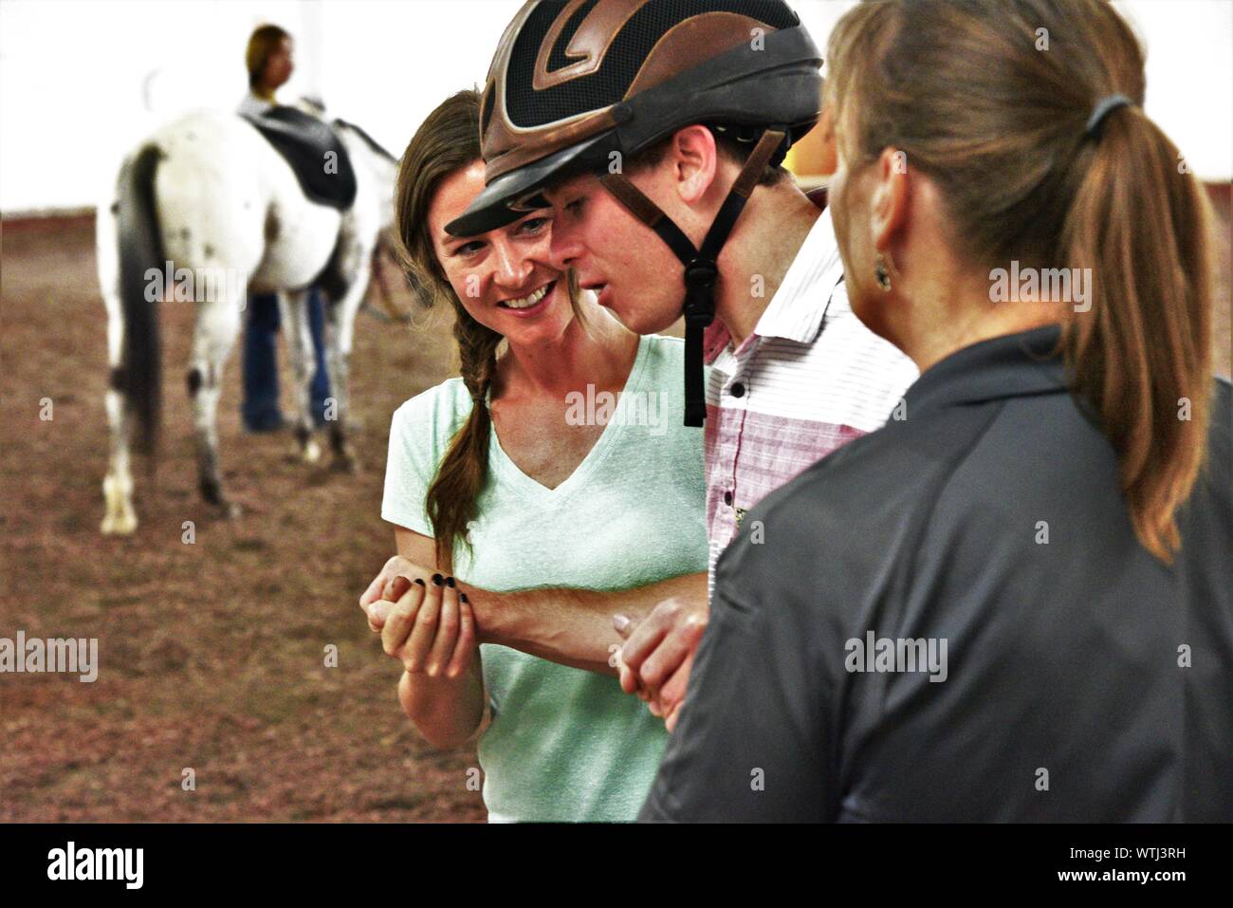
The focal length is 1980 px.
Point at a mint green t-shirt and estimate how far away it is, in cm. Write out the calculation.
Location: (566, 546)
Edges: (559, 817), (578, 395)
Size in the image = sqrt((578 - 559)^2 + (817 - 395)^2) = 422 px
True size: about 53.7 cm
Depth = focal length * true size / size in the image = 1980 * 53.7 / 422 = 252.0 cm
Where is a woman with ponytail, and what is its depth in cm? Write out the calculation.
Location: (529, 501)
Edges: (469, 91), (559, 817)
Size in the image = sqrt((559 - 469)^2 + (817 - 91)^2) = 732 px
True size: about 93.4 cm
Depth = focal length * true size / size in the image = 1980 * 93.4 / 732 = 252.6 cm
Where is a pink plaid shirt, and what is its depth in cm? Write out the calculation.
Location: (793, 386)
Edges: (711, 583), (830, 213)
Size in the image = sqrt((830 - 711)^2 + (583 - 213)^2) = 389 px
True size: about 42.9 cm
Depth = focal length * true size / size in the image = 1980 * 42.9 / 389 = 218.4 cm
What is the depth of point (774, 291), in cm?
223.3
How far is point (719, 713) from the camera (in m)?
1.763
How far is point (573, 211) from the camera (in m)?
2.263
